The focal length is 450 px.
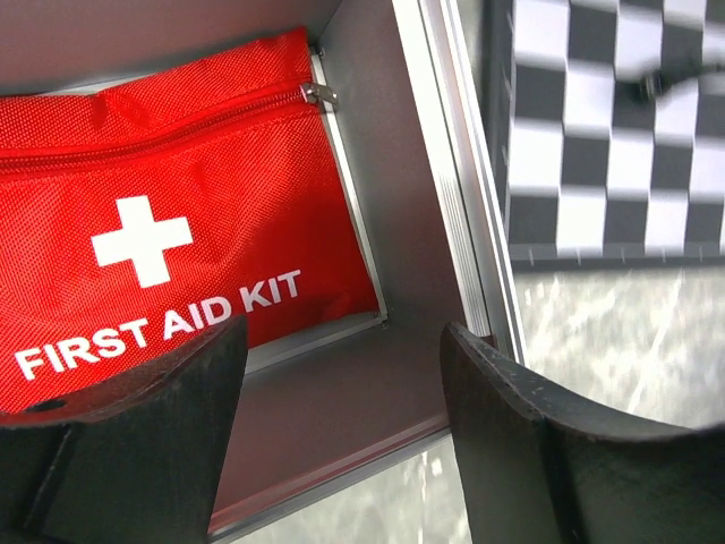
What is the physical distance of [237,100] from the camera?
0.643ft

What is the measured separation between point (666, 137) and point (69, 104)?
331mm

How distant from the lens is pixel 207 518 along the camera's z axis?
11.3cm

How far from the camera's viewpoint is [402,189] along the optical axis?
0.546ft

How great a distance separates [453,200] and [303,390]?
0.100 meters

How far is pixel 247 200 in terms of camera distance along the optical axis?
201mm

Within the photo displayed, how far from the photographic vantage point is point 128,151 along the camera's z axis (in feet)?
0.614

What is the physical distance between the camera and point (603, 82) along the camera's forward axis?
26.0cm

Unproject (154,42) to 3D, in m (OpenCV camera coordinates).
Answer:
(-0.079, -0.089, 0.168)

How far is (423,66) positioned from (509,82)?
0.130m

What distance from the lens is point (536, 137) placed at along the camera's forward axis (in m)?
0.250

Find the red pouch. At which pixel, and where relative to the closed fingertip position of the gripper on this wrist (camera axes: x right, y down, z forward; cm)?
(170,249), offset (-7.8, -2.9, 4.5)

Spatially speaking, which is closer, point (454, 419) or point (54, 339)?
point (454, 419)

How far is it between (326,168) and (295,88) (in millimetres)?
38

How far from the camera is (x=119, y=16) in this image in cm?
14.5

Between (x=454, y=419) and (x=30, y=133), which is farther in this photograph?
(x=30, y=133)

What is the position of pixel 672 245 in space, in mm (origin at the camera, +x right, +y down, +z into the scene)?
(208, -20, 293)

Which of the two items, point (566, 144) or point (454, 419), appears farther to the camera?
point (566, 144)
